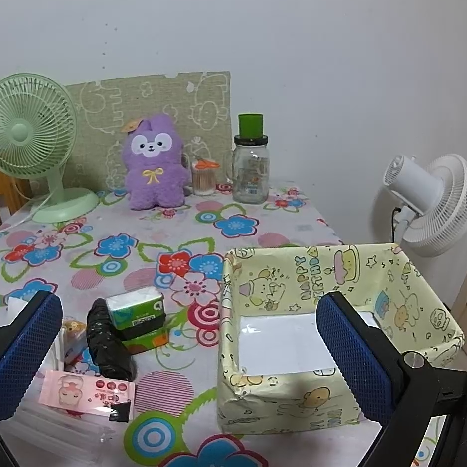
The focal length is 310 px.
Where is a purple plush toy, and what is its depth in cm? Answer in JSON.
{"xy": [156, 176], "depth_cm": 64.2}
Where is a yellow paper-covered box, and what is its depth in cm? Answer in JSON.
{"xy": [286, 279], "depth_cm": 30.2}
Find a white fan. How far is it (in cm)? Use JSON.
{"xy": [440, 196], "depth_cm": 57.5}
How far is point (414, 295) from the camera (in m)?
0.226
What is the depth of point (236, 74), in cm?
68.4
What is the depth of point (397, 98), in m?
0.682
